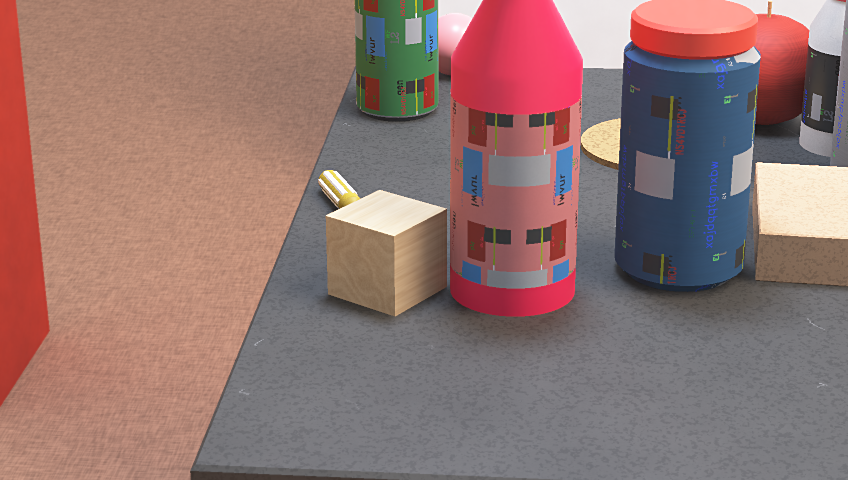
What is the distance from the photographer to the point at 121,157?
3275mm

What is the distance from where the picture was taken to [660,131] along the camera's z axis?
799 mm

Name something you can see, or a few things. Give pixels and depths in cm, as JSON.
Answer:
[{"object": "block", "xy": [386, 252], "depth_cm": 79.9}]

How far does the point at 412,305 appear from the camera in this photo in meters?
0.819

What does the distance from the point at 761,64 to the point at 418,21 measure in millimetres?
212

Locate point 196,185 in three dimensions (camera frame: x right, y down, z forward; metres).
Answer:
(-0.426, -0.102, 3.136)

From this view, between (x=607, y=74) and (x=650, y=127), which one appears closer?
(x=650, y=127)

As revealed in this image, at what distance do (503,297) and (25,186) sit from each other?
1.742 metres

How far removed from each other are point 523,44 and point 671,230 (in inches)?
4.93

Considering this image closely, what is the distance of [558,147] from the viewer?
0.781 metres

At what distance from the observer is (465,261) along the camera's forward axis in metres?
0.809

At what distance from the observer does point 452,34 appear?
1.130 m

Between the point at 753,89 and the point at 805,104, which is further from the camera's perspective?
the point at 805,104

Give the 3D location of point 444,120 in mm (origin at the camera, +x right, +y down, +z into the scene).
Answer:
(13, -76, 1071)

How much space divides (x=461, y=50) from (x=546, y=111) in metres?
0.049

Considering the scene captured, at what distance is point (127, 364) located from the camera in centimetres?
247.5

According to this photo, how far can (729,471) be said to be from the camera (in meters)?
0.677

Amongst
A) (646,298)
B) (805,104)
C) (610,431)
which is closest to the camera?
(610,431)
